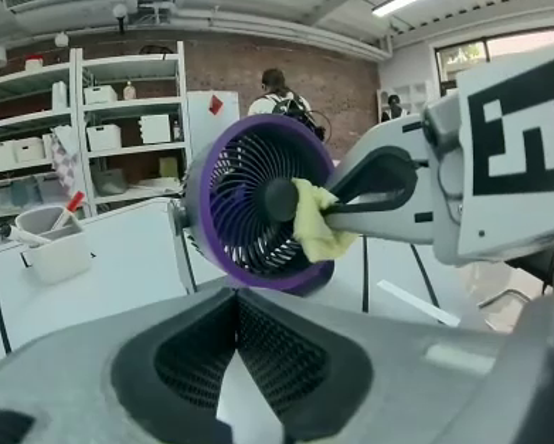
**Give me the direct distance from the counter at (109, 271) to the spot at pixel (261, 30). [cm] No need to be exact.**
roughly 313 cm

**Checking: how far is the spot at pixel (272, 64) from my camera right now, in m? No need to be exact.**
roughly 2.57 m

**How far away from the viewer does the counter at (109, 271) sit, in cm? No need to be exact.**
roughly 27 cm

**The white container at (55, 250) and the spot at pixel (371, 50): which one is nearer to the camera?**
the white container at (55, 250)

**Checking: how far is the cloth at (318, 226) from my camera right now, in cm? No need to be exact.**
roughly 20 cm

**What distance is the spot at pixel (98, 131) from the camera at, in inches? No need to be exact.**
roughly 52 in

